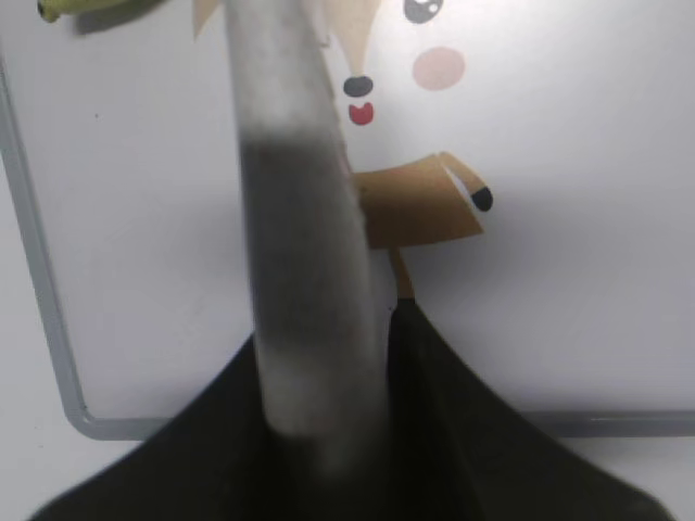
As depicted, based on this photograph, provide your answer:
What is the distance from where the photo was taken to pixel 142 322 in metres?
0.18

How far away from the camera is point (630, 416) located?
158mm

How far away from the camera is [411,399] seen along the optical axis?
3.80 inches

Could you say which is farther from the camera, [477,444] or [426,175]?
[426,175]

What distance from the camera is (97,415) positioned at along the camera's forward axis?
7.61 inches

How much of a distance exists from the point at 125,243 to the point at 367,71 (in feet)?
0.31

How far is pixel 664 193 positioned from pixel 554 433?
7.7 centimetres

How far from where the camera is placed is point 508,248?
151 mm

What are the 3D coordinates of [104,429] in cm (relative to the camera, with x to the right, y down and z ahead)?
(-8.8, 6.8, 19.5)

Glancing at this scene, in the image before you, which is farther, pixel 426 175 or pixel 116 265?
pixel 116 265

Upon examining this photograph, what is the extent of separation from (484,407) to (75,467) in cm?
19.1

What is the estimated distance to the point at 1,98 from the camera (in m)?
0.17

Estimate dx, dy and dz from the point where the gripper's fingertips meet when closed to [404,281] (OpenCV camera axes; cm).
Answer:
(1.8, -1.3, 3.8)

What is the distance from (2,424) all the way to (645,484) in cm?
23.2

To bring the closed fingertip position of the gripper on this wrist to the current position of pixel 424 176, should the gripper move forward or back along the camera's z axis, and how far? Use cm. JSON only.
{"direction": "forward", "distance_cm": 2.8}

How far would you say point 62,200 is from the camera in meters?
0.17

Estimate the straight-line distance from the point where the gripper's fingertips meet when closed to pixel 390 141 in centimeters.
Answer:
6.1

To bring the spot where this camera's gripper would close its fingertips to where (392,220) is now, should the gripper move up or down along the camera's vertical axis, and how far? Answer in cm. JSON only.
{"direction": "up", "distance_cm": 3.1}

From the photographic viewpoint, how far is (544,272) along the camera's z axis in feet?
0.49

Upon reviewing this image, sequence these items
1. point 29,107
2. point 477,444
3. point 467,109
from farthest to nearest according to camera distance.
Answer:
point 29,107, point 467,109, point 477,444

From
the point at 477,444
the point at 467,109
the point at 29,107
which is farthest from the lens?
the point at 29,107

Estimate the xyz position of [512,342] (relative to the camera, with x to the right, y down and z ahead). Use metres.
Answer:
(0.048, 0.030, 0.158)

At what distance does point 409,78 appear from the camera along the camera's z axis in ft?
0.47

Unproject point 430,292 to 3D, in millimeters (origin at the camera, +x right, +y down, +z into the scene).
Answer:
(24, 15, 158)

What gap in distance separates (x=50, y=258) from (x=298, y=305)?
13.7 centimetres

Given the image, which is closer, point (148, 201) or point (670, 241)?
point (670, 241)
